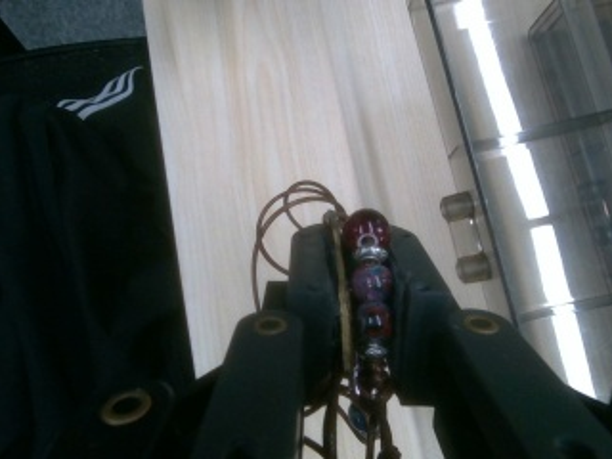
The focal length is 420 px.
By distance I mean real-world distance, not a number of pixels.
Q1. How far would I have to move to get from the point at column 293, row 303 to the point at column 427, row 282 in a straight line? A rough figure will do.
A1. ~3cm

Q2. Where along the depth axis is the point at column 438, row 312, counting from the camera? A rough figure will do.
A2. ~8cm

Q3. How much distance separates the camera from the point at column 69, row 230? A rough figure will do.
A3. ~30cm

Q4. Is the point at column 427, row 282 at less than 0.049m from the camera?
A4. no

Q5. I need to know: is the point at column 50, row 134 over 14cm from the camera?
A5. yes

